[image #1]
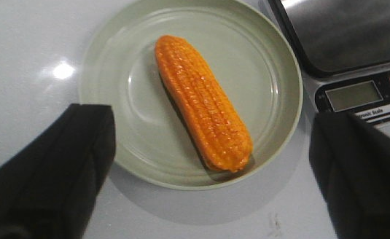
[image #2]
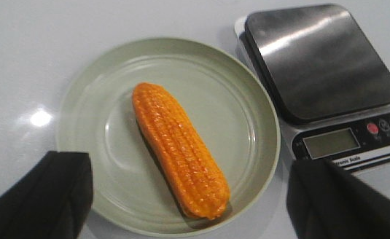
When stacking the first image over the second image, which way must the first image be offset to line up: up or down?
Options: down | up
down
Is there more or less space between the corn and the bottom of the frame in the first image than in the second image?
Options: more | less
more
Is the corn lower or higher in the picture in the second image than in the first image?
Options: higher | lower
lower
